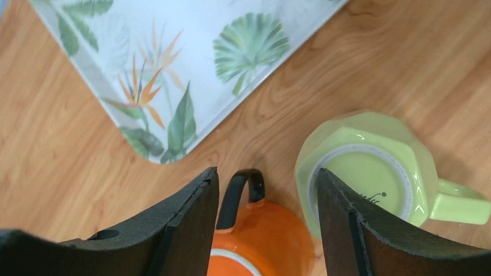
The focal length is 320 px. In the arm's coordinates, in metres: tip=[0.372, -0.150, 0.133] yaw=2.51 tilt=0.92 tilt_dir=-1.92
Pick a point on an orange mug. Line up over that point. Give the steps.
Orange mug: pixel (261, 261)
Spot straight below the gripper: (317, 156)
Offset right in the picture ≈ -0.020 m
Offset up in the picture ≈ -0.063 m
Picture right, in the arm's axes = (cos(yaw), sin(yaw)) = (cos(2.51), sin(2.51)) = (-0.807, 0.590)
Picture up, in the arm's axes = (-sin(yaw), cos(yaw)) = (-0.590, -0.807)
Move = offset right × picture right + offset up × picture up = -0.020 × (-0.807, 0.590) + (-0.063) × (-0.590, -0.807) = (0.053, 0.039) m
Goal = tip + move = (0.372, -0.150) + (0.053, 0.039) = (0.425, -0.111) m
Length of the move = √(0.053² + 0.039²) = 0.066 m
Lined up to begin with (within 0.02 m)? 0.066 ≥ 0.02, so no
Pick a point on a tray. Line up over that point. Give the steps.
Tray: pixel (175, 30)
Spot straight below the gripper: (317, 156)
Offset right in the picture ≈ -0.133 m
Offset up in the picture ≈ 0.113 m
Picture right, in the arm's axes = (cos(yaw), sin(yaw)) = (cos(2.51), sin(2.51)) = (-0.807, 0.590)
Picture up, in the arm's axes = (-sin(yaw), cos(yaw)) = (-0.590, -0.807)
Move = offset right × picture right + offset up × picture up = -0.133 × (-0.807, 0.590) + 0.113 × (-0.590, -0.807) = (0.041, -0.170) m
Goal = tip + move = (0.372, -0.150) + (0.041, -0.170) = (0.413, -0.320) m
Length of the move = √(0.041² + (-0.170)²) = 0.175 m
Lined up to begin with (within 0.02 m)? 0.175 ≥ 0.02, so no
